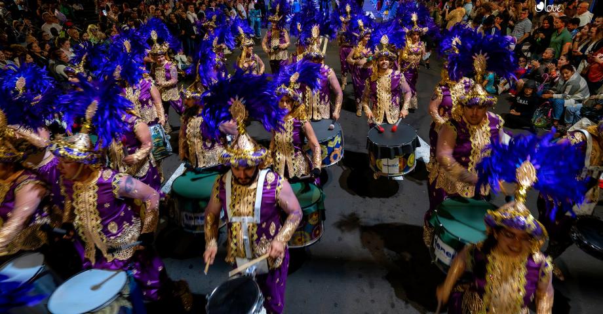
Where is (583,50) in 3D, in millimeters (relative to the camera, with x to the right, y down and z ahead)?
(6365, -2408, 7688)

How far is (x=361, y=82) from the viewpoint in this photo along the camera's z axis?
8.23 meters

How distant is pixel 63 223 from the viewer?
3.00 m

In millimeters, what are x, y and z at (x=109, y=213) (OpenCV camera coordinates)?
(-1546, 457, 2742)

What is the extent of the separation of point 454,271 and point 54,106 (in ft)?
13.8

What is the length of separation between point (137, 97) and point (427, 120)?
242 inches

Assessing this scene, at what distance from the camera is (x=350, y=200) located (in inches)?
210

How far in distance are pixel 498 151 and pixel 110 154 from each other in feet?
13.7

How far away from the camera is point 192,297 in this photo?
12.1 ft

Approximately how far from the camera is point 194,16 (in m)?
14.2

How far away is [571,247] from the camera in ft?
13.8

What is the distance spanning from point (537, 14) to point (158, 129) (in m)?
14.9

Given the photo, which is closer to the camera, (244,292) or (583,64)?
(244,292)

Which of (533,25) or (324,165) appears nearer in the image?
(324,165)

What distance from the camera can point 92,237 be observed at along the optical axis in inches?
108

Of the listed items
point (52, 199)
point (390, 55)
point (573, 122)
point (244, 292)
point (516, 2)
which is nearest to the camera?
point (244, 292)

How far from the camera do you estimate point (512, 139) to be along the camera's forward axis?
7.61ft

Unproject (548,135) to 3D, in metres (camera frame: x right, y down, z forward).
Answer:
(1.63, -0.14, 2.24)

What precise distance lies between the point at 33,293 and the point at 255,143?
1967 millimetres

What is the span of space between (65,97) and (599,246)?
16.6 ft

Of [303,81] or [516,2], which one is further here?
[516,2]

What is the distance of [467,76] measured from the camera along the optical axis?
580cm

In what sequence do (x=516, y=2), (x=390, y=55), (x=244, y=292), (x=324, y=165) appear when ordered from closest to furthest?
(x=244, y=292), (x=324, y=165), (x=390, y=55), (x=516, y=2)
